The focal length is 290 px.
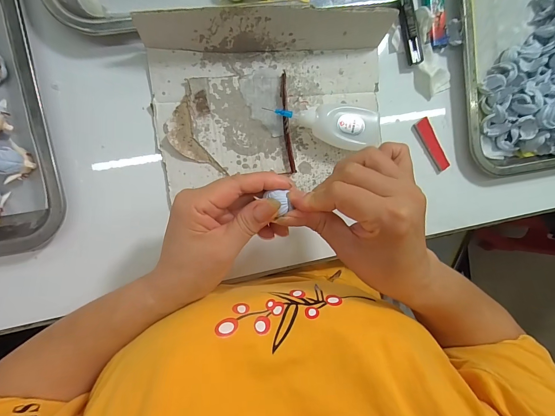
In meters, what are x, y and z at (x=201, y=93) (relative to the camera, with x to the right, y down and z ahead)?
(-0.075, -0.112, 0.283)

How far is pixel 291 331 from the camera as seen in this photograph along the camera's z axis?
19.7cm

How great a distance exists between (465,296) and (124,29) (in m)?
0.382

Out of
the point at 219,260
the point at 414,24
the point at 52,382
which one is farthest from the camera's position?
the point at 414,24

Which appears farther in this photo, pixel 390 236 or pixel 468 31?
pixel 468 31

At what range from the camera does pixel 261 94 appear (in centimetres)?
29.4

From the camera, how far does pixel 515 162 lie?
337 millimetres

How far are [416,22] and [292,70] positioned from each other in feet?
0.472

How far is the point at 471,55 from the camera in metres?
0.311

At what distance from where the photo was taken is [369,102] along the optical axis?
1.038 ft

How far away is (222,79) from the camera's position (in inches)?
11.25

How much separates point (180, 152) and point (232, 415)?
22.2 centimetres

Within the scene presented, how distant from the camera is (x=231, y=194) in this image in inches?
8.17

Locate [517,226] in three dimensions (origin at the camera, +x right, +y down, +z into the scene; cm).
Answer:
(95.6, 7.4, 114.7)

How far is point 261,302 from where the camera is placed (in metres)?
0.211

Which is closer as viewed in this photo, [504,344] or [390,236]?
[390,236]

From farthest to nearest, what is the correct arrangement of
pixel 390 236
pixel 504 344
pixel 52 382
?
1. pixel 504 344
2. pixel 52 382
3. pixel 390 236

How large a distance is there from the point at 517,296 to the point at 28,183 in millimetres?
1857

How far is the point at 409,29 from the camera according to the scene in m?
0.306

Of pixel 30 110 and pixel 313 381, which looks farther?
pixel 30 110

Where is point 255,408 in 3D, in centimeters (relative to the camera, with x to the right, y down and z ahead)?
(-1.3, 11.8, 17.0)

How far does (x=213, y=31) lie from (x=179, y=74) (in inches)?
2.08
